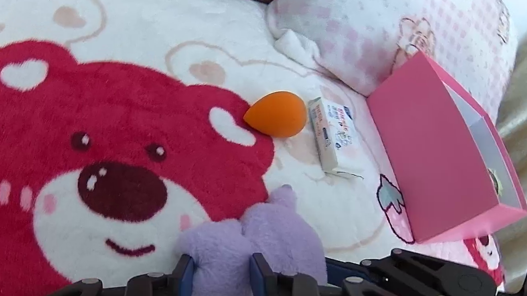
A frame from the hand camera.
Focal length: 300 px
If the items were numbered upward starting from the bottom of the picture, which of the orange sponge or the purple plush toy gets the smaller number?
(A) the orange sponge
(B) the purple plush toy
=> B
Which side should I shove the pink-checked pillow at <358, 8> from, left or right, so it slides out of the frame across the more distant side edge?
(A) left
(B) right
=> B
